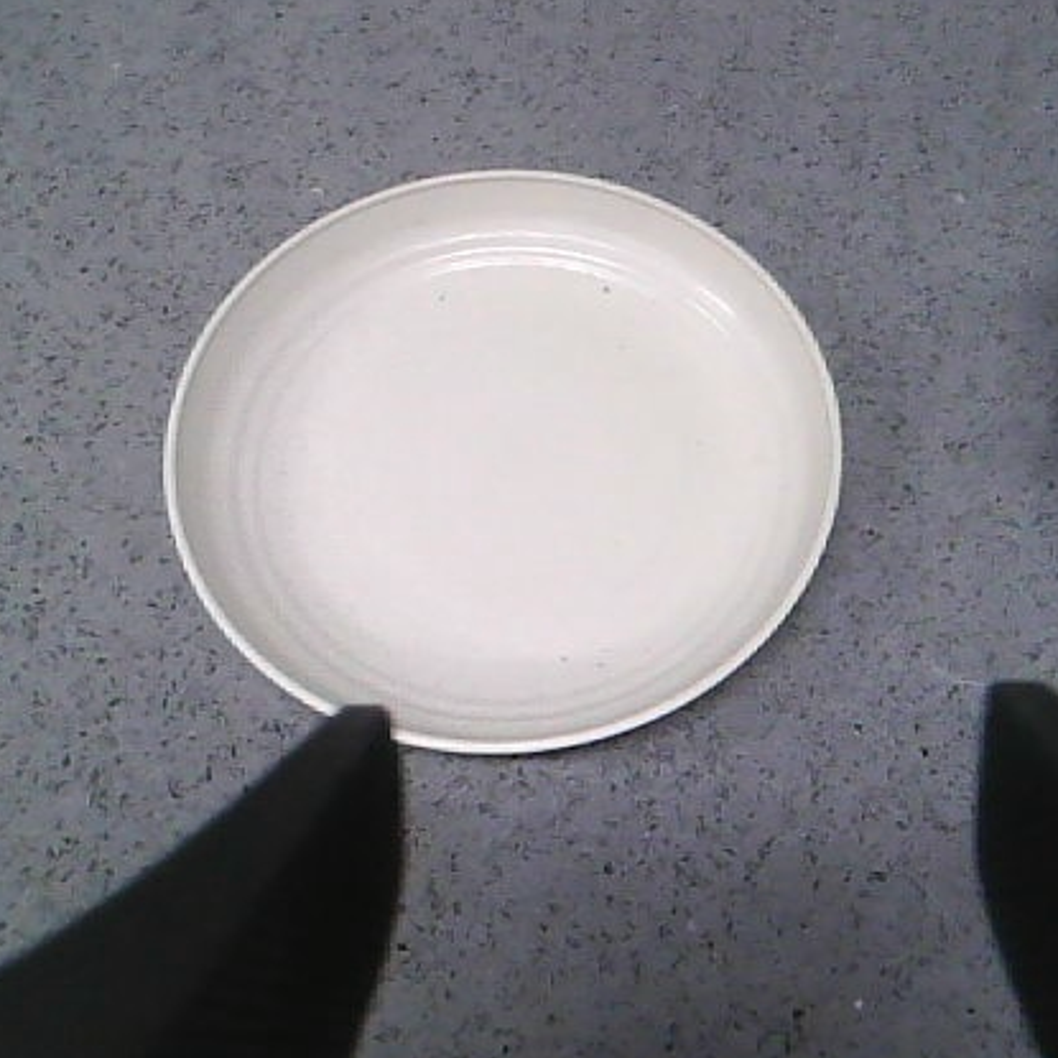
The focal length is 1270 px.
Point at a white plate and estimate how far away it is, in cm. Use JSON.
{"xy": [503, 437], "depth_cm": 39.5}
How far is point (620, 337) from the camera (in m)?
0.415
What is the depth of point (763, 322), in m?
0.408
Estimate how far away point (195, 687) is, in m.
0.357
